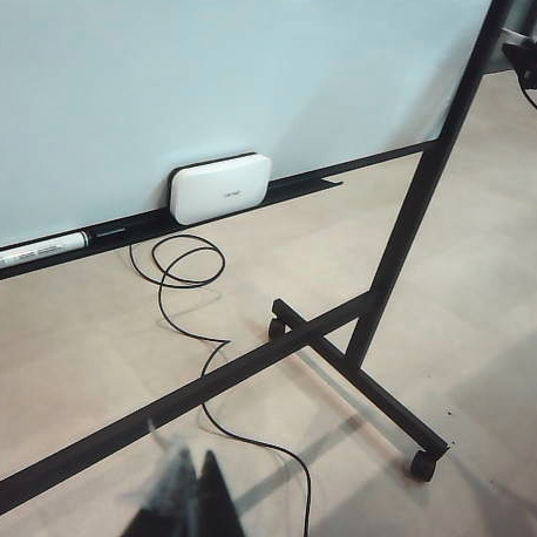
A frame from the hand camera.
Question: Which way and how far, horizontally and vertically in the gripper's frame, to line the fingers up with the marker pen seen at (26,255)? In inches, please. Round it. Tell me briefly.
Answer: It's 8 inches left and 6 inches down.

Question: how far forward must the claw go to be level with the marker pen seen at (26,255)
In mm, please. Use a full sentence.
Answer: Along the gripper's pointing direction, the marker pen seen at (26,255) lies ahead of the fingertips by 353 millimetres.

